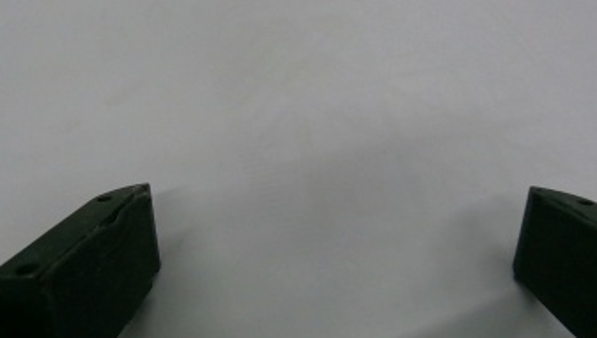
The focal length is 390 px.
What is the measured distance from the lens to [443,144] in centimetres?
12.1

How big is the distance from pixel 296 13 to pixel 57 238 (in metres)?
0.117

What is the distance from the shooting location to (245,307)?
10.0cm

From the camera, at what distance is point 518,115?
0.413 ft

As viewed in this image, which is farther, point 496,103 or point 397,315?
point 496,103

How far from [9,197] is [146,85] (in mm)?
54

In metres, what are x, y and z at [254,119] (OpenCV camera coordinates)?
(-0.014, -0.016, 0.126)

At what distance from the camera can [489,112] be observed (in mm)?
127

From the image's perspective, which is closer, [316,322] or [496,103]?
[316,322]

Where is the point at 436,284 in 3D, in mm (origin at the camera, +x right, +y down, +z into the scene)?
(37, 31, 102)

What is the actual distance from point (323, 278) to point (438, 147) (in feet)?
0.180

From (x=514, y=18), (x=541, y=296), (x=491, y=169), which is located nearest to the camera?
(x=541, y=296)

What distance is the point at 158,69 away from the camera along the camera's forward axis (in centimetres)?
13.6

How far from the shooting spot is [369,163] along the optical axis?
0.387ft

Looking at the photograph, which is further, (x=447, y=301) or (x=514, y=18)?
(x=514, y=18)

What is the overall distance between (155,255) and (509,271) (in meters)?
0.094

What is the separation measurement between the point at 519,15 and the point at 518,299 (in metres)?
0.108

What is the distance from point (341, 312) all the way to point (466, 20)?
11.7cm

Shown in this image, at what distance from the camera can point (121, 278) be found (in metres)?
0.075

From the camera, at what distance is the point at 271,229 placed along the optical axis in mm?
109

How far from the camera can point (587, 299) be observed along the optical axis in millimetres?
66

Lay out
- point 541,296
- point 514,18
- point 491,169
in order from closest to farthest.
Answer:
point 541,296
point 491,169
point 514,18

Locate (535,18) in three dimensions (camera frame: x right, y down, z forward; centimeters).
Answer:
(9.0, -5.7, 14.7)
